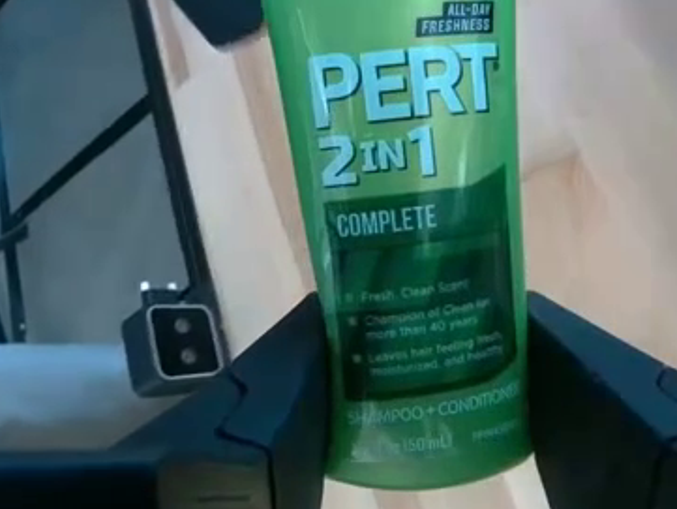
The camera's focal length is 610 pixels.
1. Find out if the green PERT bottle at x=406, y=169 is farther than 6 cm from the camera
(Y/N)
Y
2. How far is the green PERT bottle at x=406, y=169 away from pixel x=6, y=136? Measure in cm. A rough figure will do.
284 cm
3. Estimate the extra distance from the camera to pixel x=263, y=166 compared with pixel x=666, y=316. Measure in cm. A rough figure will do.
14 cm
